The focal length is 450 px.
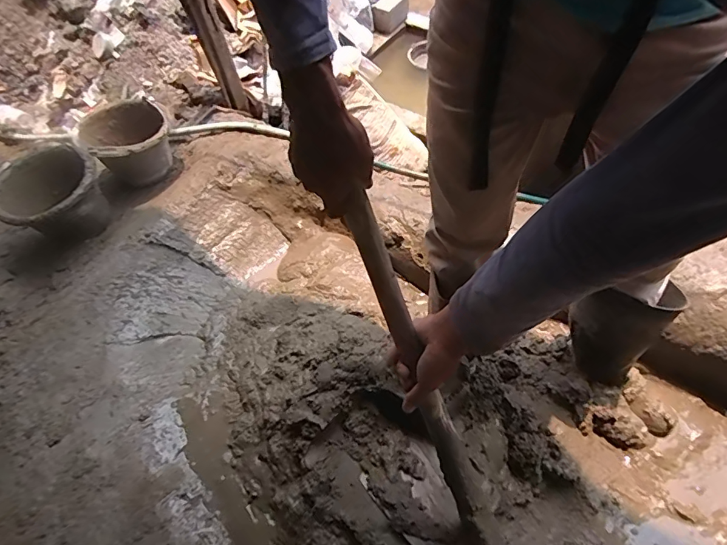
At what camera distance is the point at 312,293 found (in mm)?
1094

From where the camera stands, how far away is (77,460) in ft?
2.831

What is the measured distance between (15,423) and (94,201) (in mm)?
553

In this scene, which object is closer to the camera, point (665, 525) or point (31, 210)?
point (665, 525)

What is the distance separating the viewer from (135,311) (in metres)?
1.112

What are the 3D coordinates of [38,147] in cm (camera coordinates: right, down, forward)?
(-120.7, -46.8, 175.4)

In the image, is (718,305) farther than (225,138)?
No

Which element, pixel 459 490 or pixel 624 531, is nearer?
pixel 459 490

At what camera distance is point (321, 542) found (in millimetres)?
780

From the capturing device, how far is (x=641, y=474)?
0.924m

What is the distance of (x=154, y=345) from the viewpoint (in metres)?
1.086

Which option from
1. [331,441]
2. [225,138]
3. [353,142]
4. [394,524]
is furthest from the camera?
[225,138]

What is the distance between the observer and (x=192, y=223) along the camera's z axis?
1.229 metres

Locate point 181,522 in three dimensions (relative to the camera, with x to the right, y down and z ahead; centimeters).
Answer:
(-33.0, 45.5, 84.3)

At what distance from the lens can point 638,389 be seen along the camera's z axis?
0.952 m

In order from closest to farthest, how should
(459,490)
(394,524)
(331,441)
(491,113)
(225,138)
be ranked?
1. (491,113)
2. (459,490)
3. (394,524)
4. (331,441)
5. (225,138)

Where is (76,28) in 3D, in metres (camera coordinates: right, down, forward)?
(-1.072, -0.913, 1.754)

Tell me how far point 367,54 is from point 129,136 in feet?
4.099

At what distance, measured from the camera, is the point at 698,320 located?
0.939m

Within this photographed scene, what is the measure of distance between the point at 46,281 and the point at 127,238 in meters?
0.231

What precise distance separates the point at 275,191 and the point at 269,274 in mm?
233

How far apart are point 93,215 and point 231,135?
1.423ft

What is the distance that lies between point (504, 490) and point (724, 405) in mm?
592
